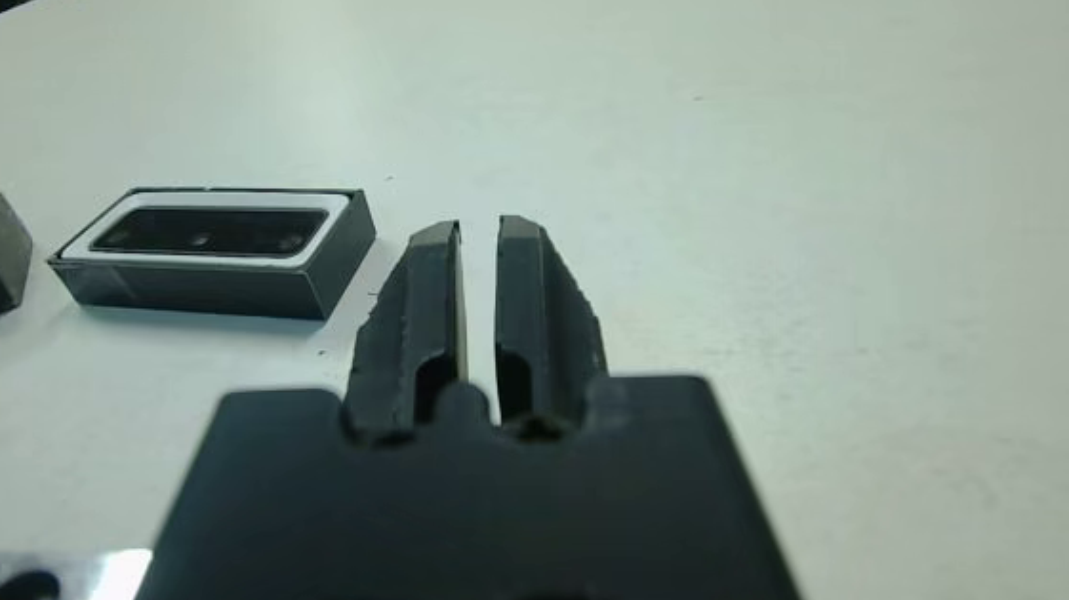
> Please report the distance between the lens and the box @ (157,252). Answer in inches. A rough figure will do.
7 in
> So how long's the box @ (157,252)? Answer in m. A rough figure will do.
0.11 m
